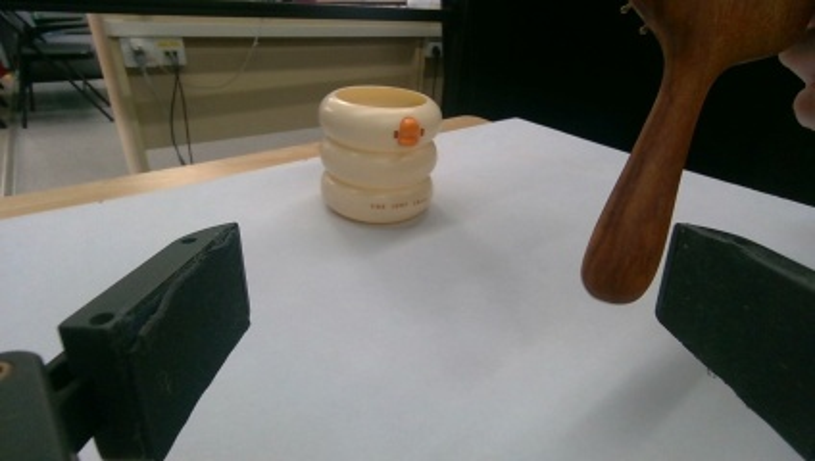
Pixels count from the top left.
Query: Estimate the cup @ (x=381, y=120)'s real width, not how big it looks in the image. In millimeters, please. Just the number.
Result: 96
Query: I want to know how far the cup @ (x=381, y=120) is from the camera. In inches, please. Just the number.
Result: 12.5
